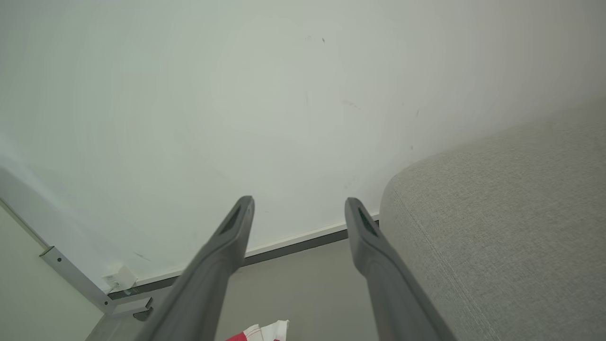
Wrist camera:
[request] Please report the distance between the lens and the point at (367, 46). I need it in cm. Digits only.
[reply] 53.7
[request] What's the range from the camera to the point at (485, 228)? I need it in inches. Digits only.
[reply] 9.8
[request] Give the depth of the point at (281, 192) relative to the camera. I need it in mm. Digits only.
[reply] 736
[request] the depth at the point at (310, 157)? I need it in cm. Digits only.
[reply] 67.8
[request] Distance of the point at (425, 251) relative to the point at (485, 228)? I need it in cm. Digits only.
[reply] 7.1
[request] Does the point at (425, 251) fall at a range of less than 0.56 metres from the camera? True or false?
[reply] True.
